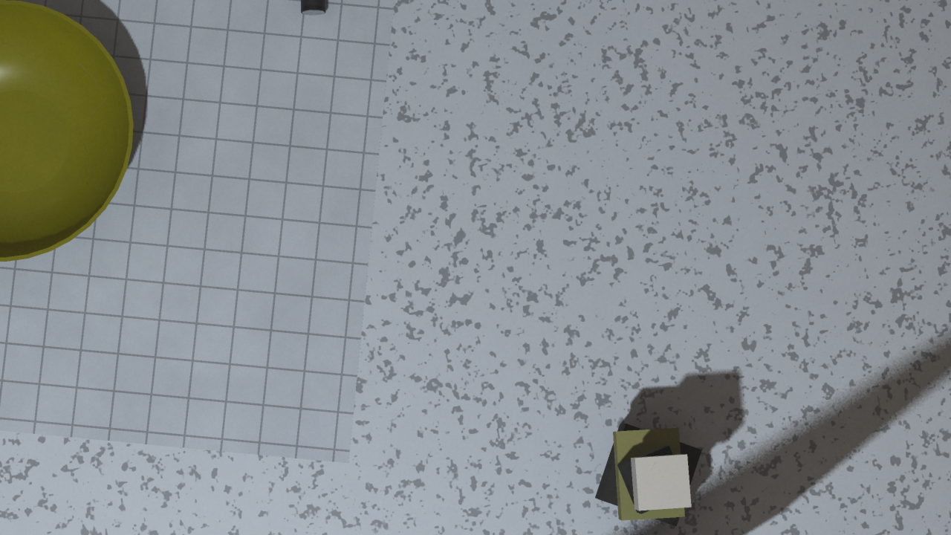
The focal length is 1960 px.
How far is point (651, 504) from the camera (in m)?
1.269
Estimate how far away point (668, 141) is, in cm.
144.6
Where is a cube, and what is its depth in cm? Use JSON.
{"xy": [660, 482], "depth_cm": 127.1}
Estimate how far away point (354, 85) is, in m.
1.449
